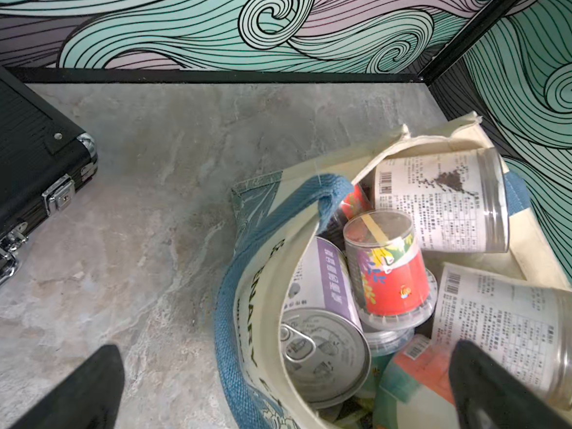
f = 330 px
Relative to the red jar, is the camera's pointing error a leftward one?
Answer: Yes.
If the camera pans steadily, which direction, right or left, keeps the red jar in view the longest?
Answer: Right.
